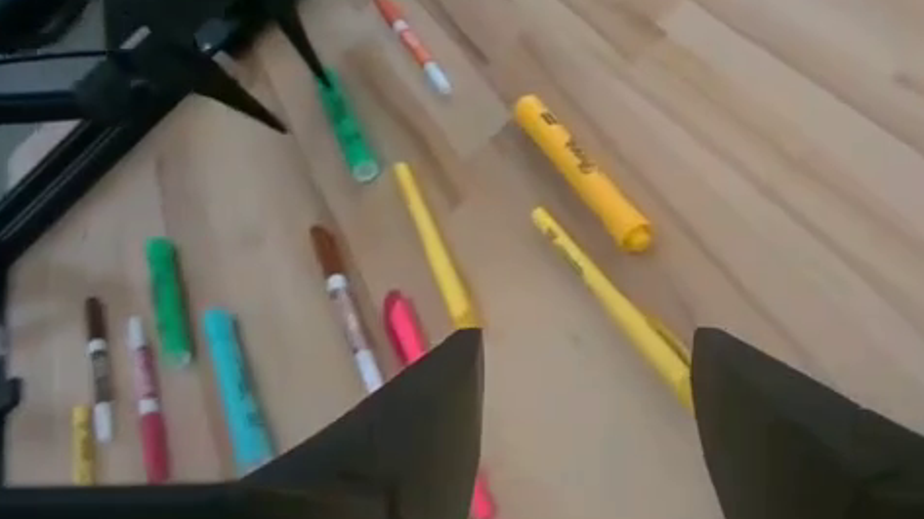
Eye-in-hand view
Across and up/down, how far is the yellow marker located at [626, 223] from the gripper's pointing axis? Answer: 34 mm right, 40 mm down
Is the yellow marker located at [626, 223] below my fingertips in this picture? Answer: no
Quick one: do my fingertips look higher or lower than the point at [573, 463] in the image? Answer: higher
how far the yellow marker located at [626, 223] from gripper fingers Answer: 200 mm
